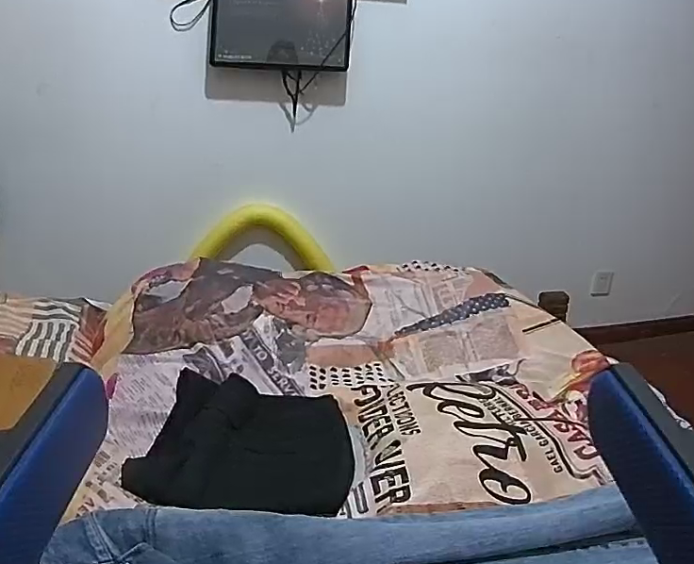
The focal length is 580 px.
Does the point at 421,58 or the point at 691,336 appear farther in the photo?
the point at 691,336

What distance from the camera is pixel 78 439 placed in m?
0.105

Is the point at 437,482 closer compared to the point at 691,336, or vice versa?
the point at 437,482

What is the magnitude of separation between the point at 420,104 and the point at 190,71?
709 millimetres

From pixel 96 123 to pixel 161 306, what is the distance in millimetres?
914

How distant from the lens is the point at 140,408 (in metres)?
0.740

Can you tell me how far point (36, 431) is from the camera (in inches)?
3.66

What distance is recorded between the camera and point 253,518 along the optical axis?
498 millimetres

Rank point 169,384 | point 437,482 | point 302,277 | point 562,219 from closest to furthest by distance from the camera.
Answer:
point 437,482, point 169,384, point 302,277, point 562,219

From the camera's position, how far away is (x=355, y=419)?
0.797 m

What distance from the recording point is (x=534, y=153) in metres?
1.848

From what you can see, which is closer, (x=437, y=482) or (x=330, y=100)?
(x=437, y=482)

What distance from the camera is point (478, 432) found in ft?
2.211

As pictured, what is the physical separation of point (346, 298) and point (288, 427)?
324 mm

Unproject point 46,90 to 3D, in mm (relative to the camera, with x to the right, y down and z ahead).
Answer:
(-912, -553, 1512)

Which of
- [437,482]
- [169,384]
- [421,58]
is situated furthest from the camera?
[421,58]

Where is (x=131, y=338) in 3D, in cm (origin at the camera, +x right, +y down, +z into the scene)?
(-34.9, 9.8, 90.0)

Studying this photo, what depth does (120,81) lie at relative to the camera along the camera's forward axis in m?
1.549

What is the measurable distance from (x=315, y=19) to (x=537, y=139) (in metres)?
0.841

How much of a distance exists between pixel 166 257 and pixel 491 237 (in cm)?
107.2

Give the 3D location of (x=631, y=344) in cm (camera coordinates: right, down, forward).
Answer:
(113.9, 28.0, 213.8)

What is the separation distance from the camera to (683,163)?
197.8 cm

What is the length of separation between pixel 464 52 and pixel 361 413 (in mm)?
1307
